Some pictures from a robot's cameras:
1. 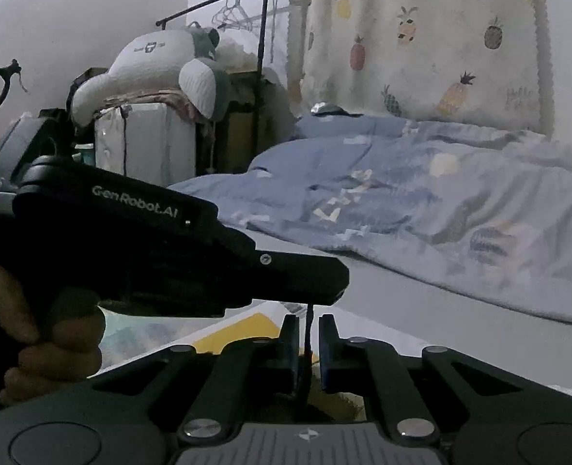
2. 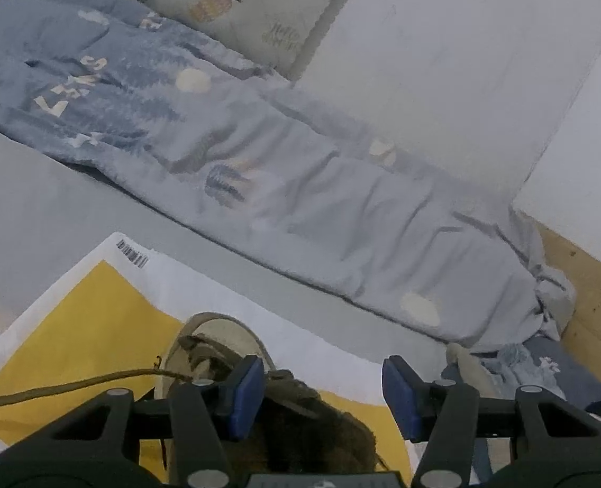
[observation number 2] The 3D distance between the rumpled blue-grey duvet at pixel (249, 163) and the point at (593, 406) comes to 0.86 m.
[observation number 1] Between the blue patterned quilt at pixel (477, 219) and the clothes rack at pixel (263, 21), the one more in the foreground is the blue patterned quilt.
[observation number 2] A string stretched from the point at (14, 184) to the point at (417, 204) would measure 0.84 m.
